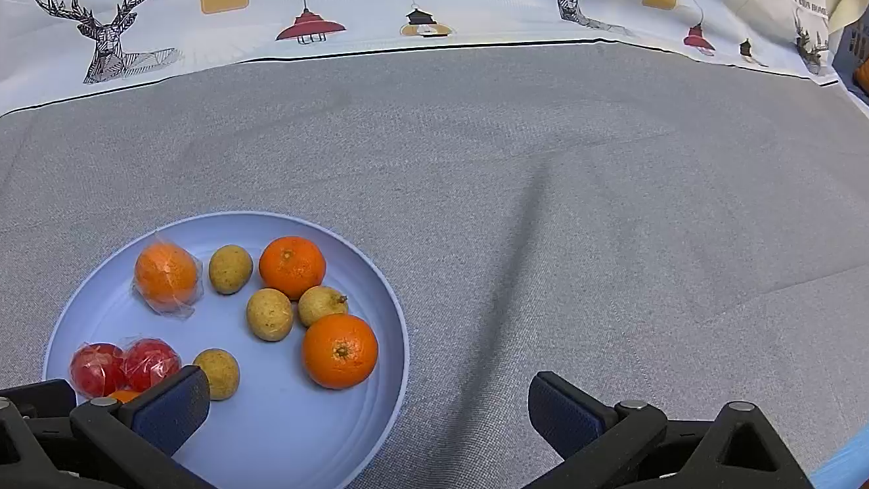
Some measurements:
* **width of the orange @ <339, 346>:** 3.8 cm.
* **the plate distance from viewpoint:** 23.3 cm.
* **measured depth of the rough yellow fruit @ <321, 302>:** 26.6 cm.
* **the orange @ <339, 346>–the rough yellow fruit @ <321, 302> distance:** 3.5 cm.
